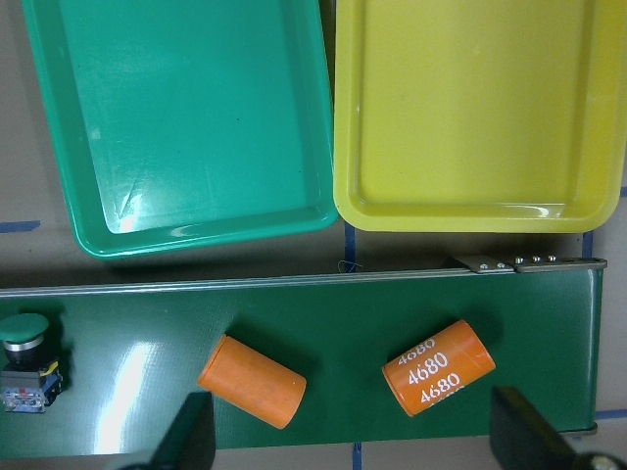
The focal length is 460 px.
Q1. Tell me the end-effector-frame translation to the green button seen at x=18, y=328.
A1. 25.9 centimeters to the left / 4.4 centimeters down / 21.1 centimeters forward

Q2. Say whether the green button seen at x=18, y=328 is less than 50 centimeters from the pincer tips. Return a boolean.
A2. True

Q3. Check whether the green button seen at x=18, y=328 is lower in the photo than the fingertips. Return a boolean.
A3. False

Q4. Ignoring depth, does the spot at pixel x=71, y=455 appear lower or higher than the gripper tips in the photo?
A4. Lower

